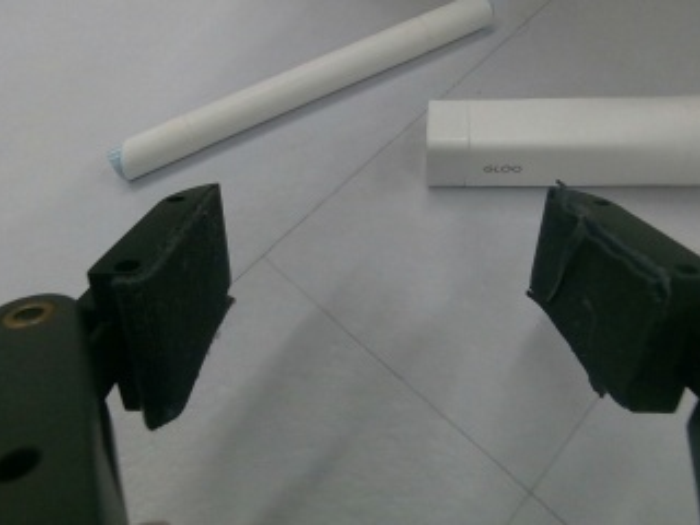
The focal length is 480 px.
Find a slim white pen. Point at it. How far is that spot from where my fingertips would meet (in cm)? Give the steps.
Where the fingertips would meet: at (371, 242), depth ≈ 10.8 cm
Slim white pen: at (184, 136), depth ≈ 15.9 cm
Forward = object depth − fingertip depth = 15.9 − 10.8 = 5.1 cm
Right of the fingertips ≈ -6.0 cm
Down from the fingertips ≈ -3.8 cm
Distance = √(forward² + right² + down²) = √(5.1² + (-6.0)² + (-3.8)²) = 8.7 cm
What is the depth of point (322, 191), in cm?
15.2
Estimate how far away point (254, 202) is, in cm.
15.3
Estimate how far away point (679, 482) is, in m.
0.103
